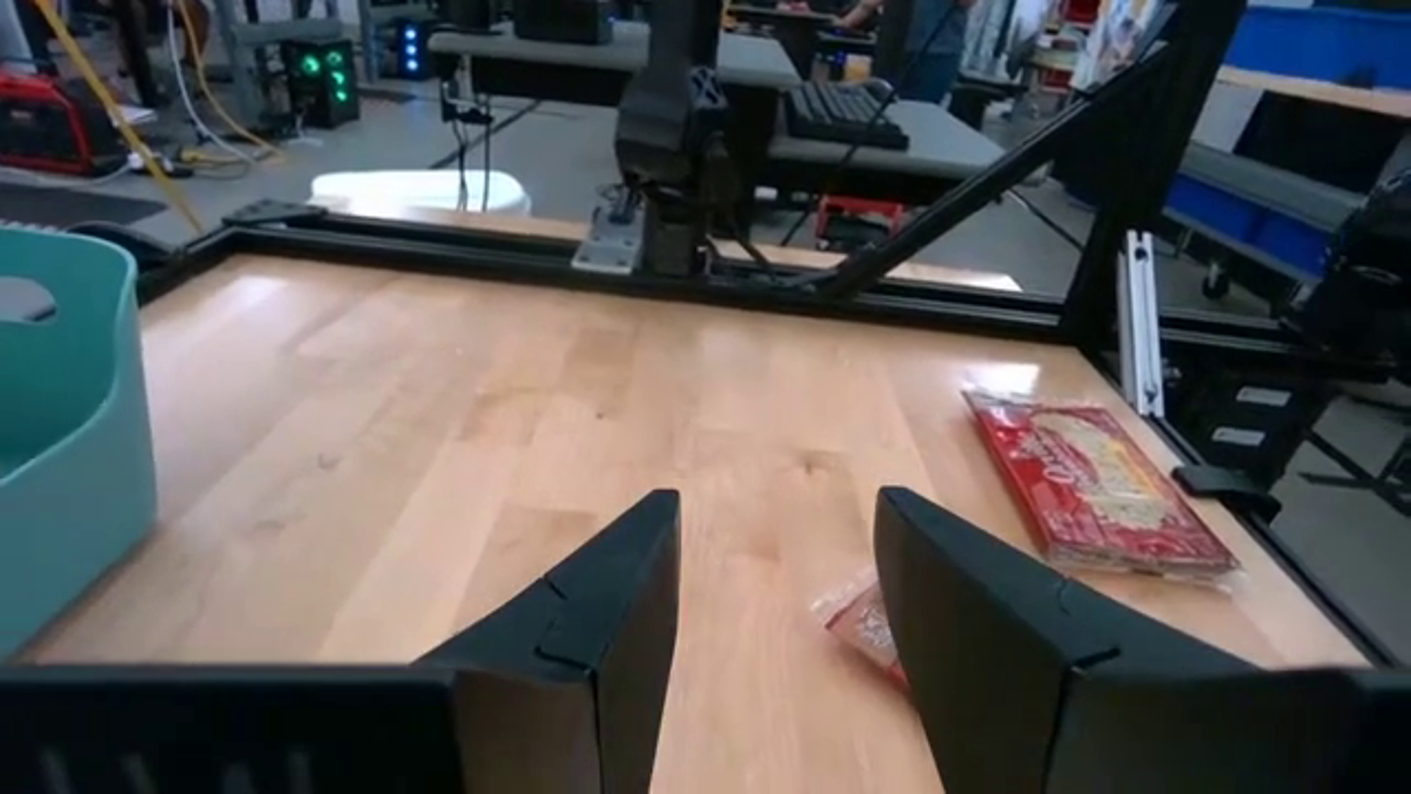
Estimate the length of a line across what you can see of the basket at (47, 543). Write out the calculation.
Actual size ~ 14.4 cm
Opposite edges: (78, 237), (78, 594)
Apparent size = 594 - 237 = 357 px
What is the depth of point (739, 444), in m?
0.435
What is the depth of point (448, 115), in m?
0.973
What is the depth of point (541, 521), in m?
0.357
